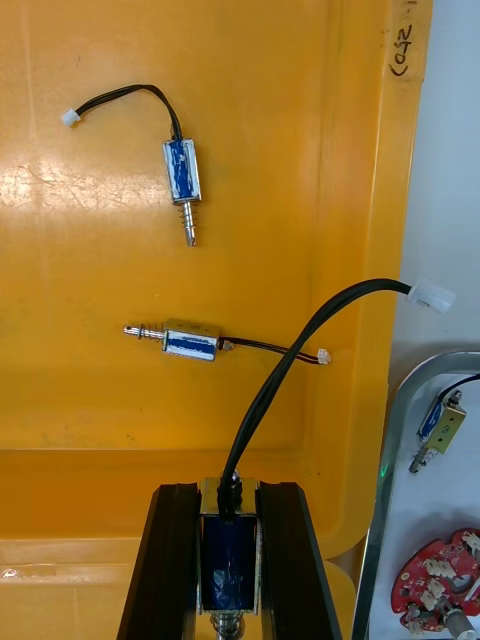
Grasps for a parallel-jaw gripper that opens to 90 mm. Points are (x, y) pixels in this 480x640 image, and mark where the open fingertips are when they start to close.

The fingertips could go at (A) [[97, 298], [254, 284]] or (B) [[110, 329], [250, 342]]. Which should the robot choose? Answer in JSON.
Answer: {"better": "B", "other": "misses"}

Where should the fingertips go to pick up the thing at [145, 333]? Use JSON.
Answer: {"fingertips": [[178, 369], [182, 302]]}

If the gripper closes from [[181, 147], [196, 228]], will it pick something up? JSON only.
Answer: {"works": false, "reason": "too_narrow"}

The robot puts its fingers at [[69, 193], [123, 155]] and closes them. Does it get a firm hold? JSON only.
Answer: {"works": false, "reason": "misses"}

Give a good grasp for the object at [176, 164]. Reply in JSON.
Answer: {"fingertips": [[144, 174], [217, 151]]}

